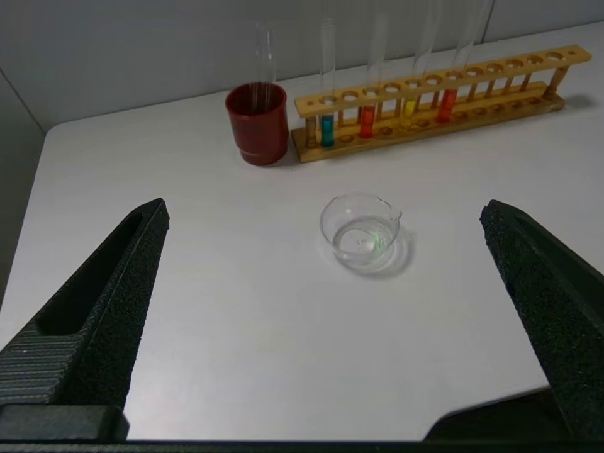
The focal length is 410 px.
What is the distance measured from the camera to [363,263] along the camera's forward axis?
0.465 metres

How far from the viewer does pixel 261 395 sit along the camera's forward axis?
384 mm

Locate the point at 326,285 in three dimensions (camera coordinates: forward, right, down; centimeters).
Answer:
(45.2, 2.7, 6.6)

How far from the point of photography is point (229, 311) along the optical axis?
0.441 m

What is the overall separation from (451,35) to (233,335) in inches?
25.09

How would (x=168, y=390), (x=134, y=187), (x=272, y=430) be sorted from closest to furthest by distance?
1. (x=272, y=430)
2. (x=168, y=390)
3. (x=134, y=187)

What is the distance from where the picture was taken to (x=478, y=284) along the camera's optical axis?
0.440 meters

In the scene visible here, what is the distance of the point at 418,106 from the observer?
0.602 m

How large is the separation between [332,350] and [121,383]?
1.107 ft

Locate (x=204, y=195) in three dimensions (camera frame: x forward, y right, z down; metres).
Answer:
(0.549, -0.133, -0.042)

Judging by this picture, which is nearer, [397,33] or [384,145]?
[384,145]

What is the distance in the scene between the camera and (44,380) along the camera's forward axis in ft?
0.216

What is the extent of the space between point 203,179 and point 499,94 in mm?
454

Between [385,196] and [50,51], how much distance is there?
54.1cm

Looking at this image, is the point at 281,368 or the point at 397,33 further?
the point at 397,33

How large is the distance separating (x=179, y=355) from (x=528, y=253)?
0.383m

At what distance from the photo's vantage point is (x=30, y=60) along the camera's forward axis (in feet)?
1.968

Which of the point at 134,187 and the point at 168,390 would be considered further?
the point at 134,187

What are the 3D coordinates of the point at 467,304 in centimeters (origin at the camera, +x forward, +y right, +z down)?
(42.6, 17.2, 8.1)

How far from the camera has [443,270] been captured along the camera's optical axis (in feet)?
1.489

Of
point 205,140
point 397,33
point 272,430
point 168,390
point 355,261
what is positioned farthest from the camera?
point 397,33

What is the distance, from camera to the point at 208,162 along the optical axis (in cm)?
58.8
